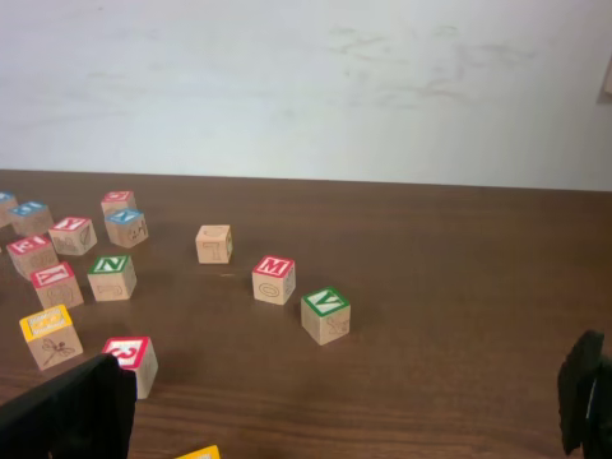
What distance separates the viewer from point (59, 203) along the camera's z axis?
1.877ft

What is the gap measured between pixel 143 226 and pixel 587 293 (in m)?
0.47

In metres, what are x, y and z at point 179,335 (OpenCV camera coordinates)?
(-0.105, 0.088, 0.349)

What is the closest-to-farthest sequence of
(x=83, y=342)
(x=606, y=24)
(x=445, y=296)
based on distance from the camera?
(x=83, y=342) → (x=445, y=296) → (x=606, y=24)

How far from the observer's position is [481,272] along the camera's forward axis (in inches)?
16.50

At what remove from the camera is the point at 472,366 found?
1.025ft

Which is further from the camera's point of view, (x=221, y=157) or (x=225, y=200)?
(x=221, y=157)

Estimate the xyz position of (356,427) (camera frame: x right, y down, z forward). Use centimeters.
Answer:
(3.3, 13.0, 27.0)

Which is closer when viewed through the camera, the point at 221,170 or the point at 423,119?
the point at 423,119

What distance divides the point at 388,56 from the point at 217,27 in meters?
0.23

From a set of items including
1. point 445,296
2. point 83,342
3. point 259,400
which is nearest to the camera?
point 259,400

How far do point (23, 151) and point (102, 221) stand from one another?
0.853 feet

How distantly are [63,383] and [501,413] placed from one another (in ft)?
0.93

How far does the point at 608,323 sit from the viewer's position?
0.35 meters

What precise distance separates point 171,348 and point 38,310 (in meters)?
0.14

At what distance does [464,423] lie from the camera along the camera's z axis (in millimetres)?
270

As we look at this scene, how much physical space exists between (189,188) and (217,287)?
0.824ft

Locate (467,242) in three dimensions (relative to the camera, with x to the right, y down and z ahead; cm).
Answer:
(18.7, 1.5, 47.0)

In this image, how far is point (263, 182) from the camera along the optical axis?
623 millimetres

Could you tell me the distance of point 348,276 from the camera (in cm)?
41.6

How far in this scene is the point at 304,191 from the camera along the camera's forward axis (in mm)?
595

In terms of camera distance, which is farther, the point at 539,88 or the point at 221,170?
the point at 221,170

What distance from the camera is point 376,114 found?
0.58m
